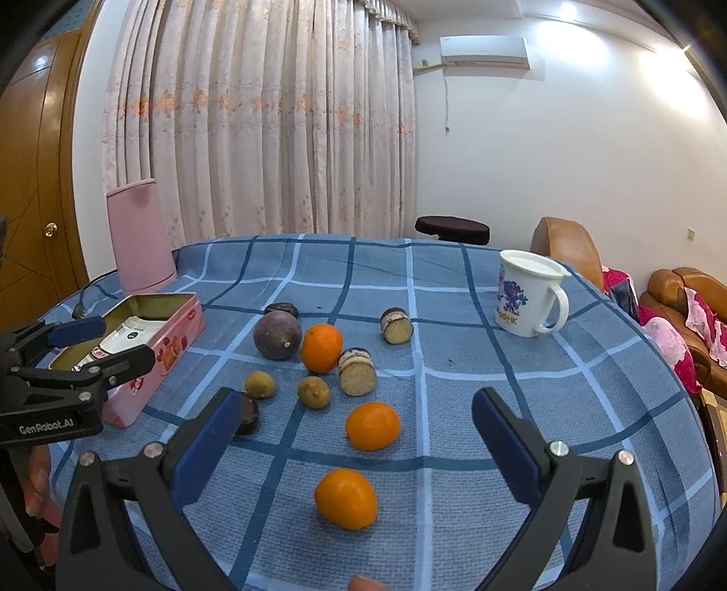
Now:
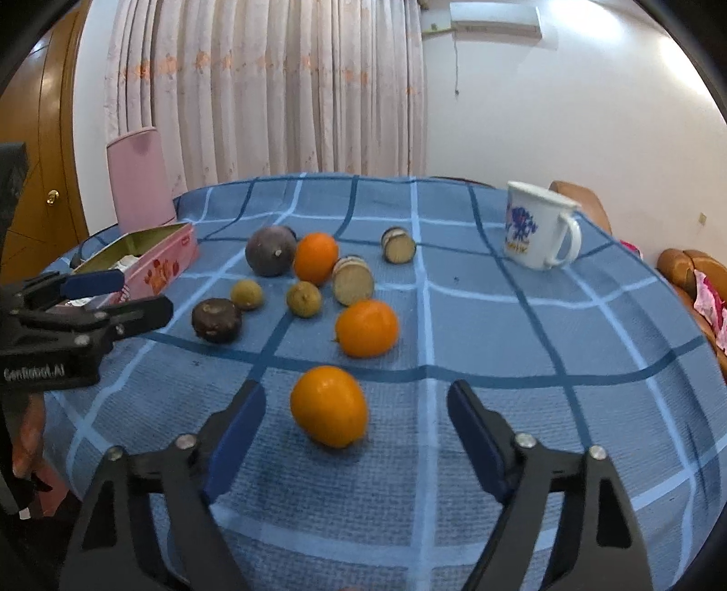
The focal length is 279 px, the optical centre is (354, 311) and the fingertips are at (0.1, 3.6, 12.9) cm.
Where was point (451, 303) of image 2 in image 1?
[446, 388]
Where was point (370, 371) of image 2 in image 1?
[376, 462]
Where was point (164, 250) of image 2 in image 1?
[173, 326]
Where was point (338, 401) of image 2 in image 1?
[353, 496]
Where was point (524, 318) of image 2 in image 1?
[511, 397]
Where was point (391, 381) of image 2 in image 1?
[394, 470]
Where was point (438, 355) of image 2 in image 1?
[433, 445]
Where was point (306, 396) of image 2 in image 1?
[327, 492]
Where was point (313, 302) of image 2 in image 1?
[322, 397]
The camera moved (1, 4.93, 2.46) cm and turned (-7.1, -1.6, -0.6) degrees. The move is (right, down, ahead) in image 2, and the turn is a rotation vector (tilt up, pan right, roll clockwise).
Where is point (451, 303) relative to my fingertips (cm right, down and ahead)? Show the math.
Match in image 1: (446, 388)
Lens distortion: too large to triangulate
Depth by eye ≈ 22.5 cm
Right of the camera ≈ 8.2 cm
Down from the camera ≈ -0.7 cm
Offset = (right, down, depth) − fingertips = (8.2, -0.7, 22.5) − (0.1, 3.6, 12.9) = (8.1, -4.3, 9.6) cm
Between the fingers? no
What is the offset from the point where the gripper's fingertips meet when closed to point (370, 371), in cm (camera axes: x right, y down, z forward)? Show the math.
Match in image 1: (376, 462)
Lens distortion: too large to triangulate
Depth by eye ≈ 16.7 cm
Right of the camera = (x − centre x) × depth / focal length = (370 − 354) × 16.7 / 279 = 1.0 cm
Down from the camera = (y − centre y) × depth / focal length = (371 − 311) × 16.7 / 279 = 3.6 cm
Offset = (right, down, depth) − fingertips = (1.0, 3.6, 16.7) − (0.1, 3.6, 12.9) = (0.9, 0.0, 3.8) cm
Between the fingers? no
